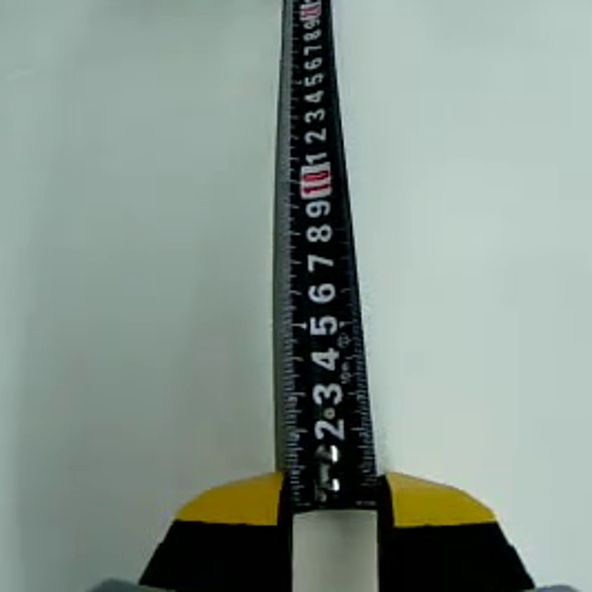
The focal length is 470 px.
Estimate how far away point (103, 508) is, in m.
0.117
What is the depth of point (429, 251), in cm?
16.2
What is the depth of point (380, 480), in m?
0.112
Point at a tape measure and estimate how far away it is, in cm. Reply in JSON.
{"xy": [327, 429], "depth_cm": 12.0}
